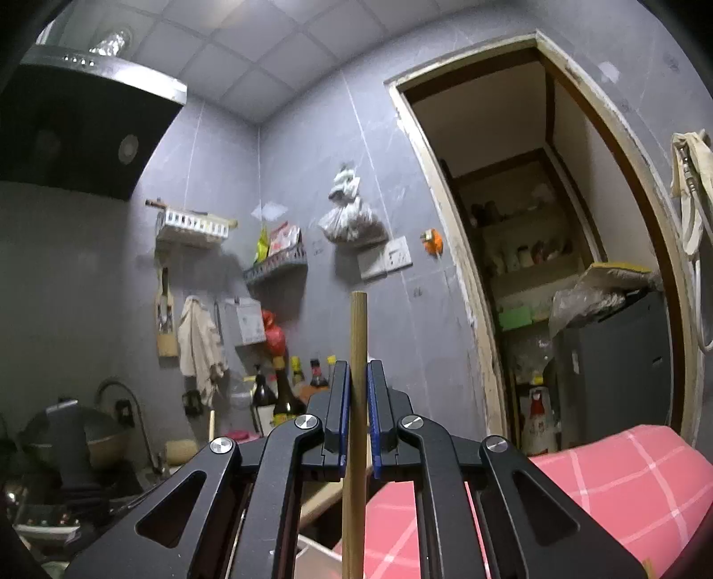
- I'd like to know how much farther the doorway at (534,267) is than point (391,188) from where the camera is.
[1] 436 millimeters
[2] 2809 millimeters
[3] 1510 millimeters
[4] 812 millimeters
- [4]
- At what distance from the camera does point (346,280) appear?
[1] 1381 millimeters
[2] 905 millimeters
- [2]
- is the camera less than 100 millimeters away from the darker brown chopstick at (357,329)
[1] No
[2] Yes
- [1]
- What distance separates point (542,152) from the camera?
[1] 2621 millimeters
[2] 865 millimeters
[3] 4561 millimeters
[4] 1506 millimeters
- [4]
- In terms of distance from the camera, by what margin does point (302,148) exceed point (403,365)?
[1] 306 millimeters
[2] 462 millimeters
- [1]
